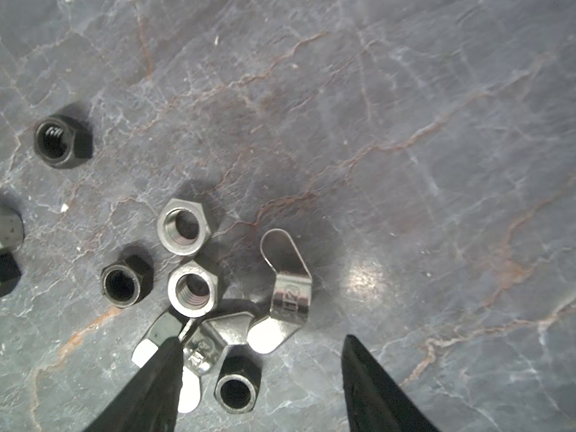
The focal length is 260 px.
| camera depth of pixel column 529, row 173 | 119 mm |
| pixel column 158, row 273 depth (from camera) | 126 mm |
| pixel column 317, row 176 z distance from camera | 119 mm |
